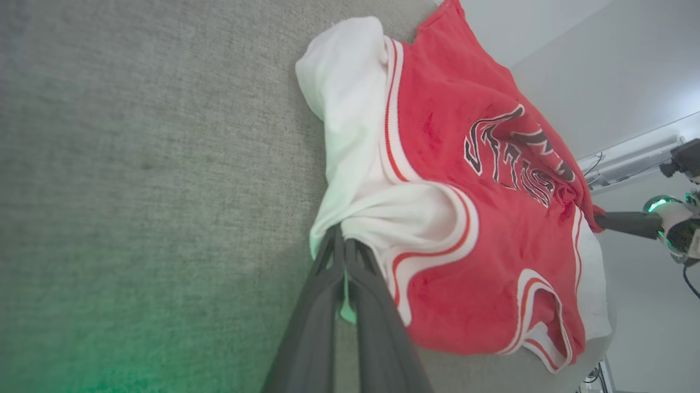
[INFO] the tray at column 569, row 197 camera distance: not visible
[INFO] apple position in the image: not found
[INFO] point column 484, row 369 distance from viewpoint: 0.159m
